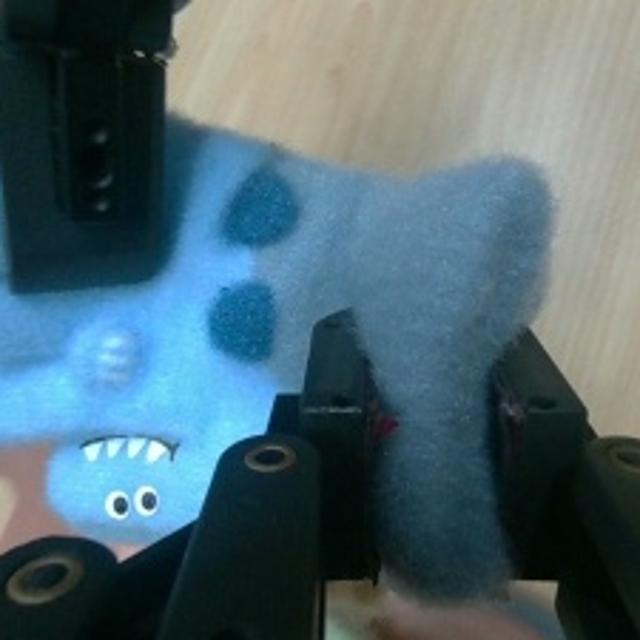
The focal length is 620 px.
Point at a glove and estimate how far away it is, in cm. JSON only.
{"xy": [135, 374], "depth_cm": 11.3}
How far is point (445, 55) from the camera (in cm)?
30.8
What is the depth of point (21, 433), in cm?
11.8
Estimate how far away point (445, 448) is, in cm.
7.0
